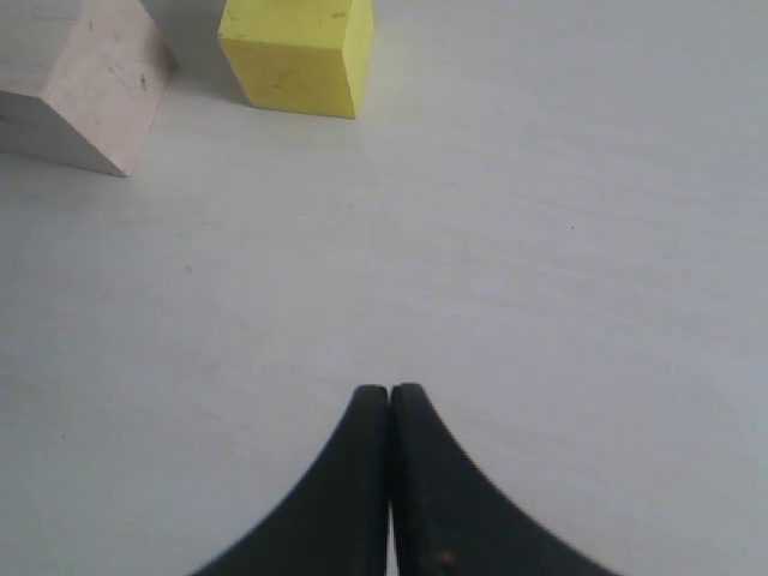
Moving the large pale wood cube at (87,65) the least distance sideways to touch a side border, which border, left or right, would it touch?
Left.
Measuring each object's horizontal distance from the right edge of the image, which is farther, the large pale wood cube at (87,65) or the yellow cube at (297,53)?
The large pale wood cube.
